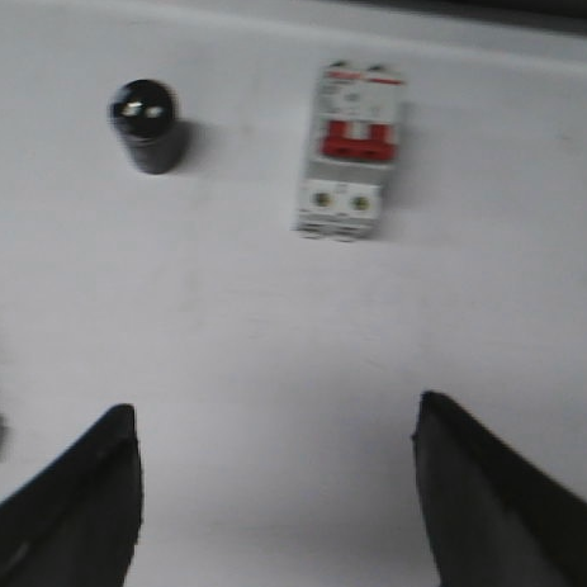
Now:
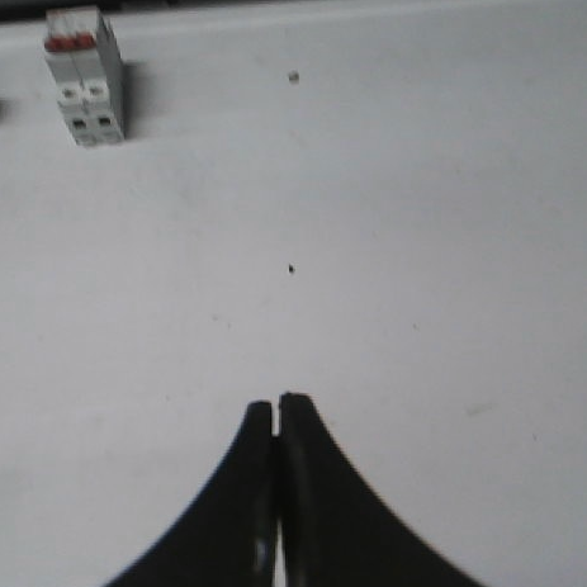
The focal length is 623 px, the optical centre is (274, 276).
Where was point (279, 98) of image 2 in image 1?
[580, 213]
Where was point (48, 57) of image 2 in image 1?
[316, 158]
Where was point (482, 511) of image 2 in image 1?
out of view
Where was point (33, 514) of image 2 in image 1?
out of view
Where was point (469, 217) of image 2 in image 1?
out of view
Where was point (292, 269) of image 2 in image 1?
hidden
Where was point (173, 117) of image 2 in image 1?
[429, 211]
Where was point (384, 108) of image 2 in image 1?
out of view
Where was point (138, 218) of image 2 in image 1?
[368, 375]
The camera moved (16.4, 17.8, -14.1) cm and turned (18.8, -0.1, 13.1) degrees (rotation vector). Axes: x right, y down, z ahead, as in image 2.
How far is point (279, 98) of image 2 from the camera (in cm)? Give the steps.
Same point in image 1: (580, 213)
Lens distortion: small
Without the rotation = (580, 213) rotated by (-18.8, 0.1, -13.1) degrees = (583, 349)
Parallax in x = 583 − 279 = 304 px
Pixels from centre = 583 − 274 = 309 px
Depth = (focal length × move right − pixels from centre × move ahead) ÷ parallax = (623 × 16.4 − 309 × (-14.1)) ÷ 304 = (10217.2 − (-4356.9)) ÷ 304 = 14574.1 ÷ 304 = 47.9 cm
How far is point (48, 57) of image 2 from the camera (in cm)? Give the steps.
Same point in image 1: (316, 158)
Lens distortion: small
Without the rotation = (316, 158) rotated by (-18.8, 0.1, -13.1) degrees = (312, 356)
Parallax in y = 356 − 57 = 299 px
Pixels from centre = 356 − 276 = 80 px
Depth = (focal length × move down − pixels from centre × move ahead) ÷ parallax = (623 × 17.8 − 80 × (-14.1)) ÷ 299 = (11089.4 − (-1128)) ÷ 299 = 12217.4 ÷ 299 = 40.9 cm
